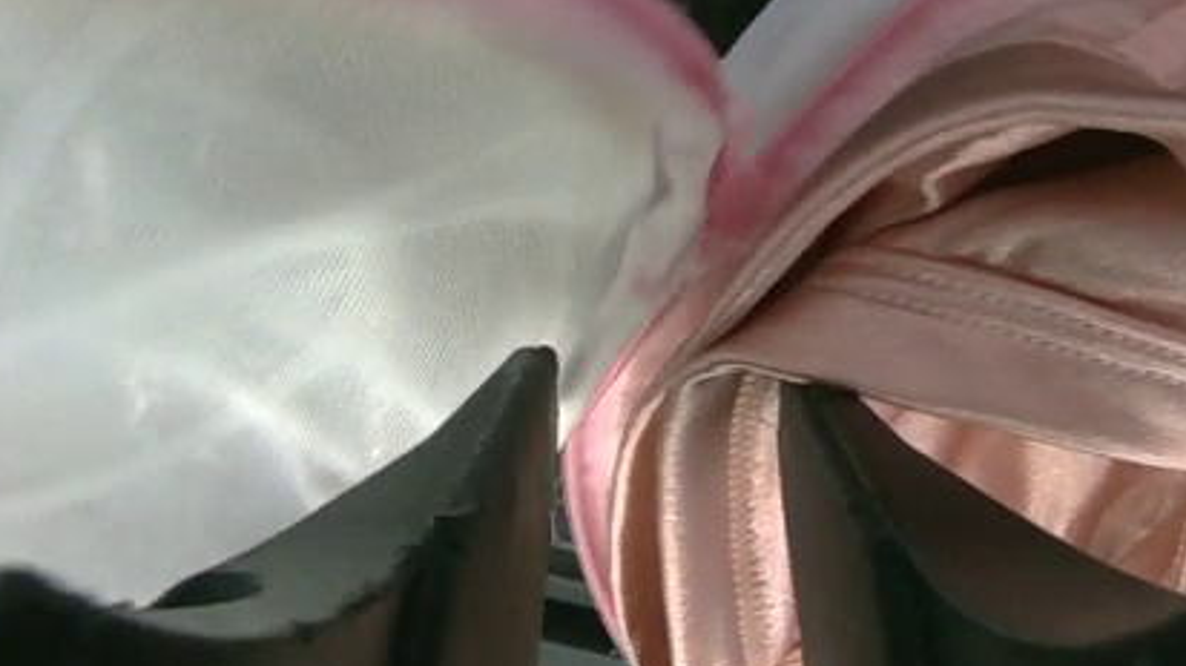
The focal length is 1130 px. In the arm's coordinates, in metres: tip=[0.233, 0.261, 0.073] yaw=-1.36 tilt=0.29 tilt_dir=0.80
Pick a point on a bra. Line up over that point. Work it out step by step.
Bra: pixel (1124, 311)
Where the gripper would land: (661, 382)
Gap right in the image ~ 0.054 m
Gap up in the image ~ 0.022 m
Image right, in the arm's axes = (cos(yaw), sin(yaw)) = (cos(-1.36), sin(-1.36)) = (0.209, -0.978)
Image up, in the arm's axes = (-sin(yaw), cos(yaw)) = (0.978, 0.209)
Move = gap right * image right + gap up * image up = 0.054 * (0.209, -0.978) + 0.022 * (0.978, 0.209) = (0.033, -0.048) m
Target = tip + move = (0.233, 0.261) + (0.033, -0.048) = (0.266, 0.213) m
Distance to move = sqrt(0.033**2 + (-0.048)**2) = 0.058 m
Lined up before the move (within 0.02 m)? 0.058 >= 0.02, so no
